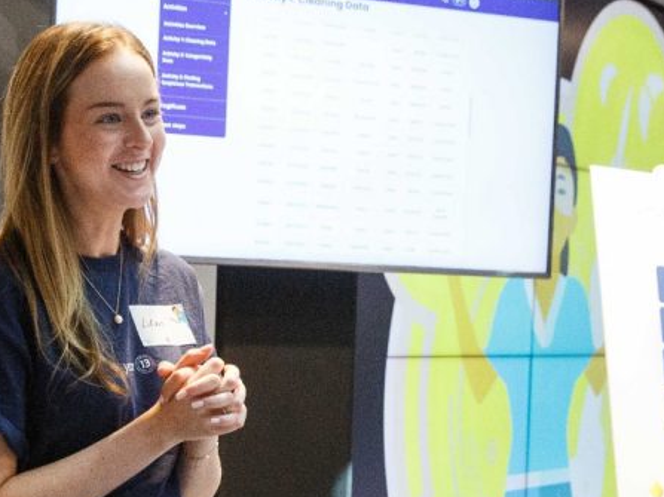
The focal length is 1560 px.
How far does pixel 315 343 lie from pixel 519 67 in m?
0.71

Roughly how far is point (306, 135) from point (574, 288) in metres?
3.15

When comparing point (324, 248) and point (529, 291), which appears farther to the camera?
point (529, 291)

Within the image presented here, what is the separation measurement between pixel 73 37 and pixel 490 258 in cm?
143

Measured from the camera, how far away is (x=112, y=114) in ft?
6.62

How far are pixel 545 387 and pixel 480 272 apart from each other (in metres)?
2.63

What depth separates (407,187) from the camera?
313cm

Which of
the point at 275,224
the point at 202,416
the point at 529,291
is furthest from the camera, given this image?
the point at 529,291

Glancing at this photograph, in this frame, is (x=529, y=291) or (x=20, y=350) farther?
(x=529, y=291)

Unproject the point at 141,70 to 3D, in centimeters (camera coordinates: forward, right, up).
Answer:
(207, -25, 23)

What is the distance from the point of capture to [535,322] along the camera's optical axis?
18.7 ft

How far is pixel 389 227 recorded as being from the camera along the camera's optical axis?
3.12 m

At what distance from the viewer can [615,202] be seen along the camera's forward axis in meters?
3.77

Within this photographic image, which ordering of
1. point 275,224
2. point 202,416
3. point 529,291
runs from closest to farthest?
point 202,416, point 275,224, point 529,291

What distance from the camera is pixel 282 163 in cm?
299

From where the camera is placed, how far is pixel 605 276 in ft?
12.2

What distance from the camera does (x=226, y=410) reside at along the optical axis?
6.07ft

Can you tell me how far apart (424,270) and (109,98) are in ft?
4.18

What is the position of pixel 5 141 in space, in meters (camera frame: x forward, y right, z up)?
(2.07, -0.43, 0.14)

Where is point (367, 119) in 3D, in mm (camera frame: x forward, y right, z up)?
(3086, 70, 253)

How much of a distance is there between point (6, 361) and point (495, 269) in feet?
5.26

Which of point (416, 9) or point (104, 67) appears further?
point (416, 9)

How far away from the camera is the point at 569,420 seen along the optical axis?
19.6 ft
